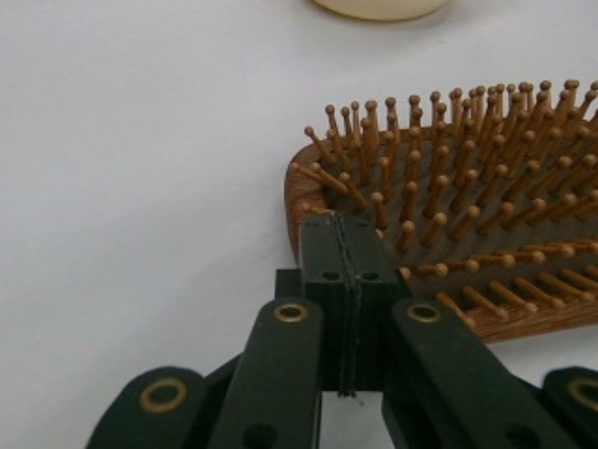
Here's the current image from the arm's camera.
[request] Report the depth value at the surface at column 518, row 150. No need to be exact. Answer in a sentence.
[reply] The surface at column 518, row 150 sits 14 cm from the camera.
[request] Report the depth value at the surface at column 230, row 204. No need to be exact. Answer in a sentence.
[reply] The surface at column 230, row 204 sits 15 cm from the camera.
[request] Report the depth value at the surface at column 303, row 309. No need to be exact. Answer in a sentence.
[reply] The surface at column 303, row 309 sits 7 cm from the camera.
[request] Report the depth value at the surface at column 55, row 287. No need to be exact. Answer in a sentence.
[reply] The surface at column 55, row 287 sits 13 cm from the camera.
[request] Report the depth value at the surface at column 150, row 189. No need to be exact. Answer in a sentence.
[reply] The surface at column 150, row 189 sits 16 cm from the camera.
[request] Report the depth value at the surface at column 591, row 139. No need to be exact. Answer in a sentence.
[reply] The surface at column 591, row 139 sits 14 cm from the camera.
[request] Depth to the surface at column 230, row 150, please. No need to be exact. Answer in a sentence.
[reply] The camera sees the surface at column 230, row 150 at a depth of 17 cm.
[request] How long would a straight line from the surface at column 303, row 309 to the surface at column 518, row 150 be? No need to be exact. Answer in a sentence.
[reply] The surface at column 303, row 309 and the surface at column 518, row 150 sit about 11 cm from each other.
